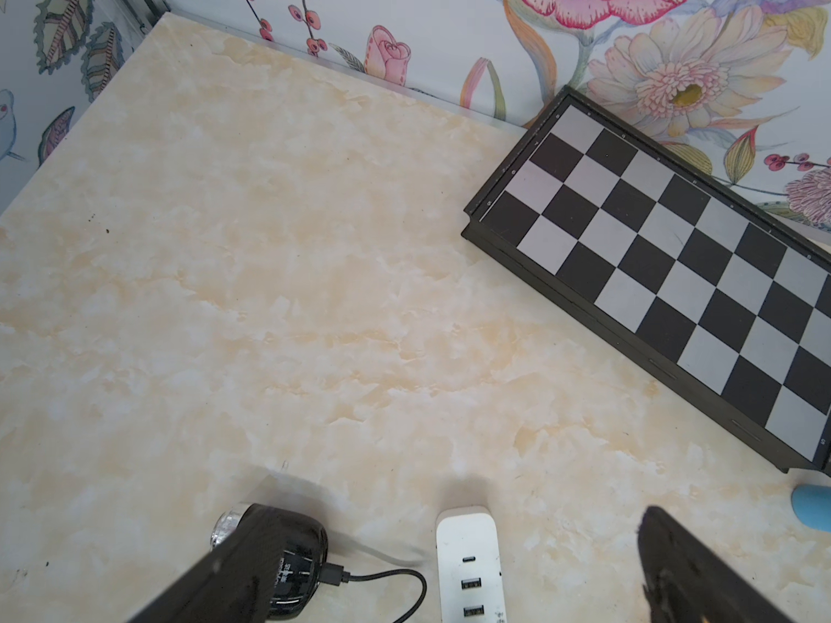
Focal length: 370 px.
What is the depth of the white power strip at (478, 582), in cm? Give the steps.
Real size: about 4.0 cm
Opposite edges: (439, 586), (502, 581)
Size in pixels = sqrt((502 - 439)^2 + (586 - 581)^2) = 63 px
Distance = focal length * real size / size in pixels = 370 * 4.0 / 63 = 23.5 cm
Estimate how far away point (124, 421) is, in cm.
27.0
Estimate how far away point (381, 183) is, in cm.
33.9
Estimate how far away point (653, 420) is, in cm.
29.3
